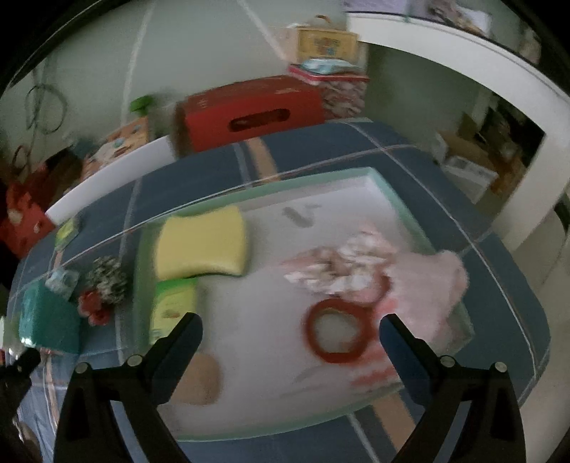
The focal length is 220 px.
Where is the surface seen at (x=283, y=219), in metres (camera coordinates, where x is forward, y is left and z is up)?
(0.251, 0.006, 0.036)

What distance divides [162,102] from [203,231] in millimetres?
626

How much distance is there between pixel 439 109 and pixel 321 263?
1.39 metres

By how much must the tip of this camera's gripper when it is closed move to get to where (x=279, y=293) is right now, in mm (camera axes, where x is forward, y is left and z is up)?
(74, 10, -3)

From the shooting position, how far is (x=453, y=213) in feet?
0.80

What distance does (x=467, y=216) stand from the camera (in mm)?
242

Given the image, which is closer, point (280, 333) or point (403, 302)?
point (403, 302)

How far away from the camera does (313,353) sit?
0.518 ft

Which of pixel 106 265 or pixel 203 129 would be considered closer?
pixel 106 265

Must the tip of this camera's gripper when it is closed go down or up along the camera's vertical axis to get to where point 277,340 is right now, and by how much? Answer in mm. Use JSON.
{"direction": "down", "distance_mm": 42}

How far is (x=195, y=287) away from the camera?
0.605 feet

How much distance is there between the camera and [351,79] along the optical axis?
0.48 meters

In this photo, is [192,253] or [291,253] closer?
[192,253]

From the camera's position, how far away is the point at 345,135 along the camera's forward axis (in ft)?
1.19

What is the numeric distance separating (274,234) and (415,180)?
230mm

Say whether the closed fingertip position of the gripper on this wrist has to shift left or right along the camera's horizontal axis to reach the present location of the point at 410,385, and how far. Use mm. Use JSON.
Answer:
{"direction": "right", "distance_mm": 48}

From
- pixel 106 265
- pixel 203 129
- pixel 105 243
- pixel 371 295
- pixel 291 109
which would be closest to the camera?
pixel 371 295

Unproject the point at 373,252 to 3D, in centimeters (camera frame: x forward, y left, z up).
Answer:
(17.3, -7.1, -0.2)

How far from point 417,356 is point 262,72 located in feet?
2.64

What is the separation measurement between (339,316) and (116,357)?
245 millimetres

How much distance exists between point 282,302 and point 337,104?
0.61 m

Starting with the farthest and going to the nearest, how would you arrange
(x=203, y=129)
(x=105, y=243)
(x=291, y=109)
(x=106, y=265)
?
1. (x=291, y=109)
2. (x=203, y=129)
3. (x=105, y=243)
4. (x=106, y=265)

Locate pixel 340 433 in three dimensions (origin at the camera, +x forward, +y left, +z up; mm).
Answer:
(132, -43, -153)

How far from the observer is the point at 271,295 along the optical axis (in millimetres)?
202

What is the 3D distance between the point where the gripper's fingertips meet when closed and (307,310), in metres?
0.07

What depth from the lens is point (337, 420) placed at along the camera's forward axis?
14.0 cm

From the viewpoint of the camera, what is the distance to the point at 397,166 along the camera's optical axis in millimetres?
301
